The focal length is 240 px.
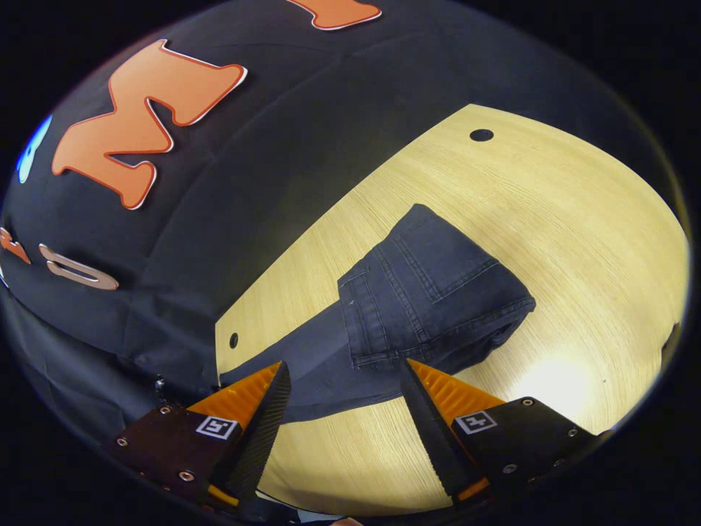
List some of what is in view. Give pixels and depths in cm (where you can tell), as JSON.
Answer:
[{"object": "wooden table", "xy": [584, 220]}, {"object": "jeans", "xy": [431, 292], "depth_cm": 26.0}]

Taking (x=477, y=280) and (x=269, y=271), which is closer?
(x=477, y=280)

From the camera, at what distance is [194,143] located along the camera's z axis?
0.945 ft

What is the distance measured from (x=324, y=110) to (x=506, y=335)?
478mm

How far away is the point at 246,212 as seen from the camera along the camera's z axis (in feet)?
1.51

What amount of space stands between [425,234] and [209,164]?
1.284 ft

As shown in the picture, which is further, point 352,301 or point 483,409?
point 352,301

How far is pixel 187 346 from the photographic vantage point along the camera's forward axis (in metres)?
0.67

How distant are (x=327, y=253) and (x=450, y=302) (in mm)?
305

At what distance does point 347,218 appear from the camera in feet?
1.64

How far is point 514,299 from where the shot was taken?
0.20 metres

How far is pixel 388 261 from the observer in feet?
1.04

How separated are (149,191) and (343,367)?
19.99 inches

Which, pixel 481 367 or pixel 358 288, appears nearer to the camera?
pixel 481 367

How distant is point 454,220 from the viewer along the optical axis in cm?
33.5

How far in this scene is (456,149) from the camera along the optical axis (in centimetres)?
40.3

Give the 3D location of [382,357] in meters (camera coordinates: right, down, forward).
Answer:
(0.042, 0.134, 0.269)

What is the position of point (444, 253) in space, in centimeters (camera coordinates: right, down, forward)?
(11.5, -1.3, 26.9)
